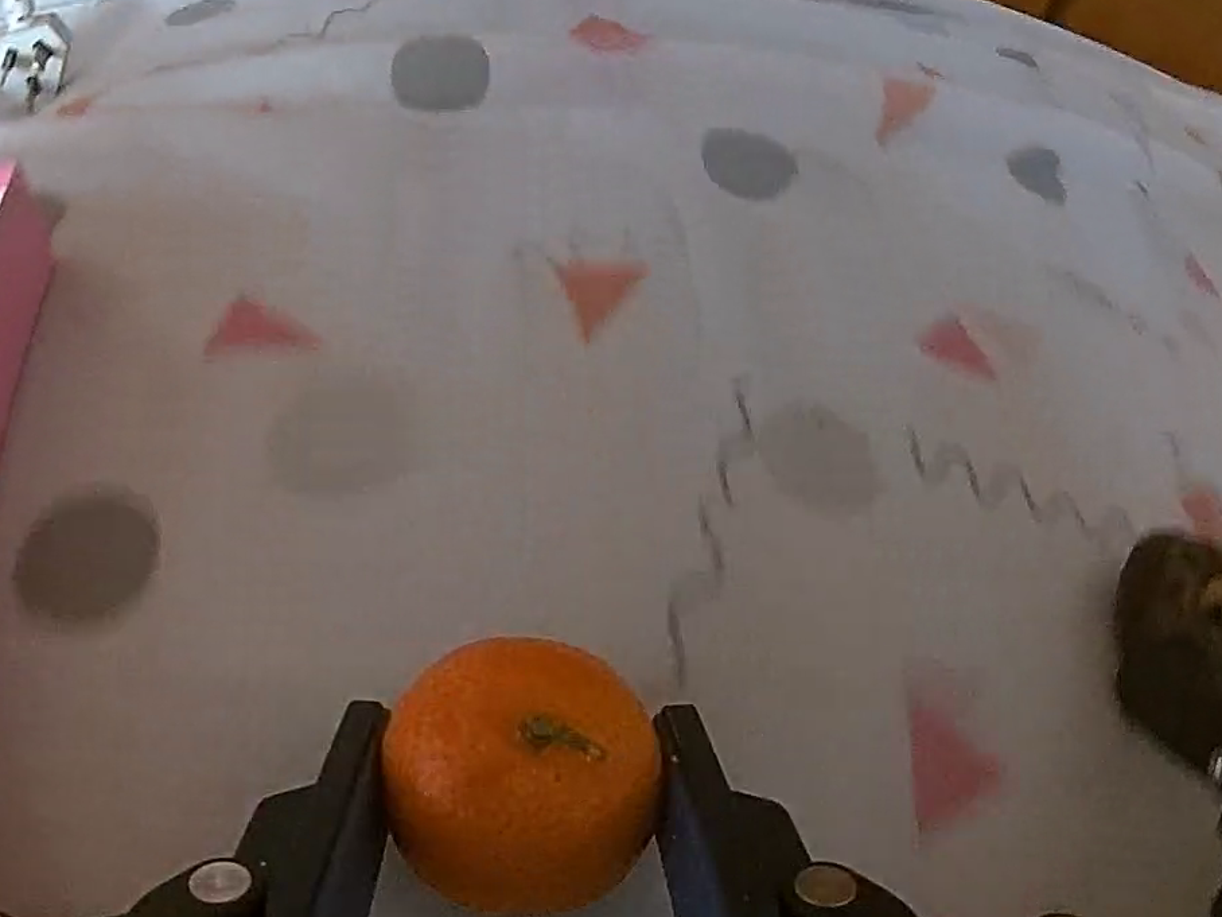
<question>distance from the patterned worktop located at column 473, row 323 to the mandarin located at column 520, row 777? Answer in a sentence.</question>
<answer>It comes to 12 centimeters.</answer>
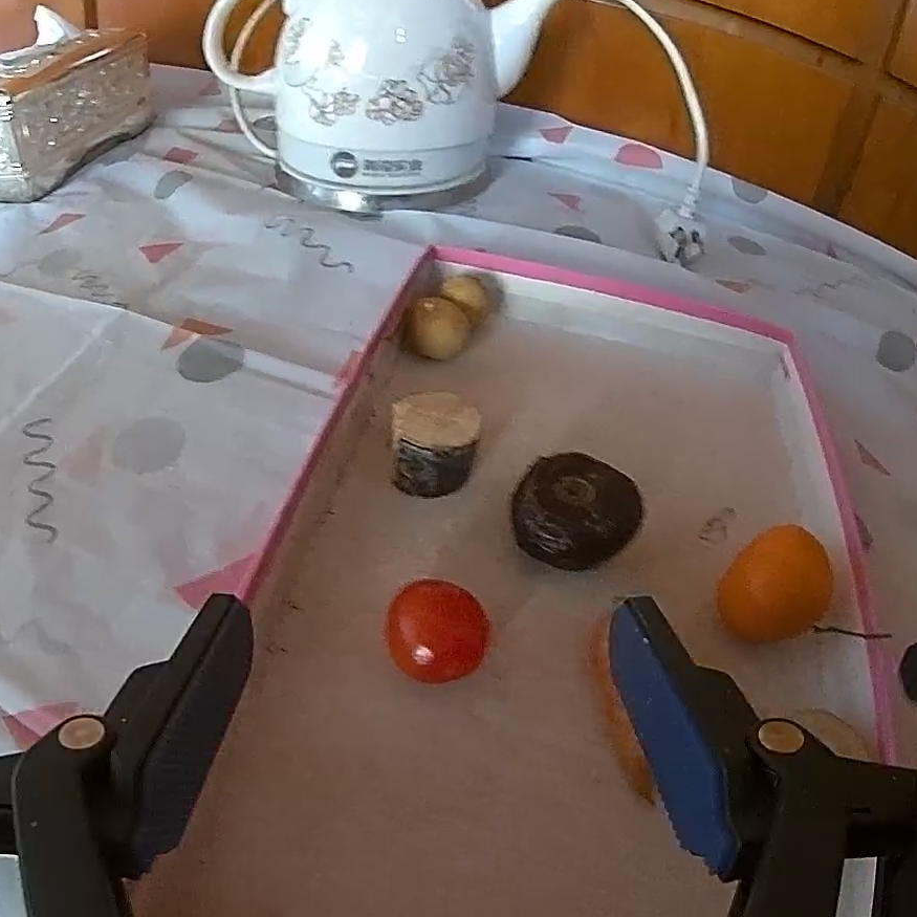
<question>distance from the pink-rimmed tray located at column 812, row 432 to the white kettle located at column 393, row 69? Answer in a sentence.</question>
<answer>It comes to 29 centimeters.</answer>
